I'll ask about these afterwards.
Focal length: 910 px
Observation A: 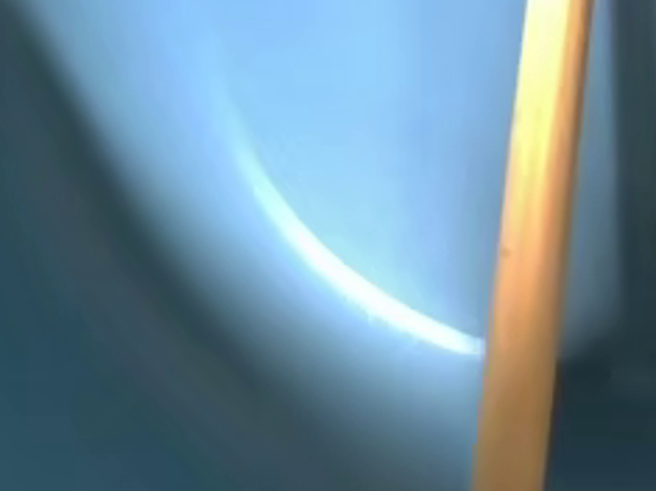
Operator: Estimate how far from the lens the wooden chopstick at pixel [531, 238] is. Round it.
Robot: 9 cm.
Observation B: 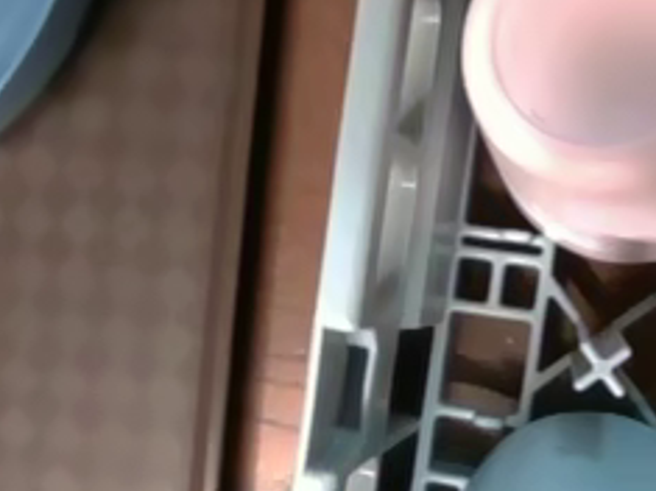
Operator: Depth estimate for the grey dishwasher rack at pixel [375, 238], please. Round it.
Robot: 19 cm.
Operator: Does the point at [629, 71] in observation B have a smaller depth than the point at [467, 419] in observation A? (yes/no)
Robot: No.
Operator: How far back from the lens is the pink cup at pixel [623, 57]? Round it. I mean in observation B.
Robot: 17 cm.
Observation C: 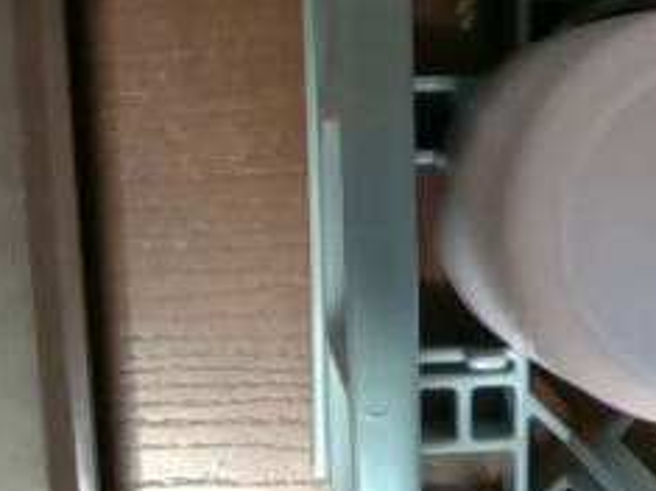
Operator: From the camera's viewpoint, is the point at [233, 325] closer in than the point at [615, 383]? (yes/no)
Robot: No.
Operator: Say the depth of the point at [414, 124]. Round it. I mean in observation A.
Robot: 14 cm.
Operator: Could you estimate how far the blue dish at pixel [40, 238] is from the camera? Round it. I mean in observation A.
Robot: 13 cm.
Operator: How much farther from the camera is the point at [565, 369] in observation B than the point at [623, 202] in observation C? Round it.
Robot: 15 cm.
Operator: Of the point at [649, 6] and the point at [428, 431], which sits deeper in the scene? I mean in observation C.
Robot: The point at [428, 431].
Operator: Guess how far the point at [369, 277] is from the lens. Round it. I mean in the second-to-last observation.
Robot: 19 cm.
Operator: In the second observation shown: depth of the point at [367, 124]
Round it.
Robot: 19 cm.
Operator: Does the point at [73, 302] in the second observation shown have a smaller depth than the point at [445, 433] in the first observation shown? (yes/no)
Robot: No.
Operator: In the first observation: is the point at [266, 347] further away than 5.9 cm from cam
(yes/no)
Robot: Yes.
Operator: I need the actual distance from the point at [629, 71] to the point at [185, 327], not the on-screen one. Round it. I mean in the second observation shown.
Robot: 18 cm.
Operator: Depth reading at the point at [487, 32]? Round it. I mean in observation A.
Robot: 13 cm.
